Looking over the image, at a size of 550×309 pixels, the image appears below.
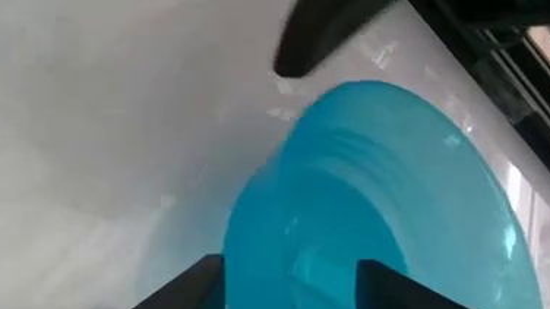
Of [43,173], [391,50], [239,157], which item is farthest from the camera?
[391,50]

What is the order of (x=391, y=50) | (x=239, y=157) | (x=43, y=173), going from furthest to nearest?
(x=391, y=50) > (x=239, y=157) > (x=43, y=173)

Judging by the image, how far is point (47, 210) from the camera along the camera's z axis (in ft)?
0.457

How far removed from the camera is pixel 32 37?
6.34 inches

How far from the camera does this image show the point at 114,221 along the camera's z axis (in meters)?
0.152

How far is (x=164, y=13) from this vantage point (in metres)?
0.205

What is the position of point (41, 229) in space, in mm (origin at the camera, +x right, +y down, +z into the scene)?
(-70, 22, 136)

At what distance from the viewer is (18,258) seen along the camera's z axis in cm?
12.8

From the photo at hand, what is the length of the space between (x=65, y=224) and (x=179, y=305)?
0.083 meters

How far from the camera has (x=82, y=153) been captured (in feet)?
0.509

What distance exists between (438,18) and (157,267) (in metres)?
0.260

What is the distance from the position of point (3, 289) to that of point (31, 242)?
1.5 cm

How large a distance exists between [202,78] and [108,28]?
1.65 inches

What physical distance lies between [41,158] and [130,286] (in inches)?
1.93

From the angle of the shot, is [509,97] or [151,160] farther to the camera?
[509,97]

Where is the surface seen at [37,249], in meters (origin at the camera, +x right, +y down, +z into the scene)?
(-0.070, 0.028, 0.132)

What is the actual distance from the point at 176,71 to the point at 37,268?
9.8 cm

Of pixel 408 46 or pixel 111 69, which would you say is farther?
pixel 408 46

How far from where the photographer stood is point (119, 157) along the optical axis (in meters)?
0.163

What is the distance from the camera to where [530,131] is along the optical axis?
0.349 metres

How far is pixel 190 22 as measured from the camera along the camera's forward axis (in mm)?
212

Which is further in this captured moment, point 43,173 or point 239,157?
point 239,157

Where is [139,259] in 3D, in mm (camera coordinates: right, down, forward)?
(-45, 35, 151)
